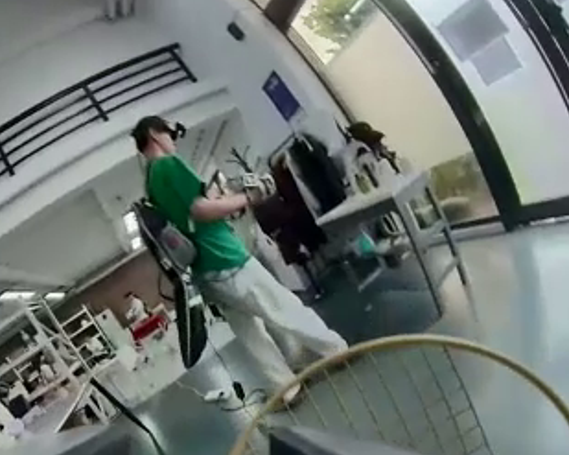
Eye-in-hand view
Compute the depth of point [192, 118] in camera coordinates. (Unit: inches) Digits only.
118.3

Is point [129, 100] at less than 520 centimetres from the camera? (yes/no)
Yes

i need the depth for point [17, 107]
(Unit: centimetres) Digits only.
229.7

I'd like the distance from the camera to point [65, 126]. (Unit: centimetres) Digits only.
253.1

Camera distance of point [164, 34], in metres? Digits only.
3.380

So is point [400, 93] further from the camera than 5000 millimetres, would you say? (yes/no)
No

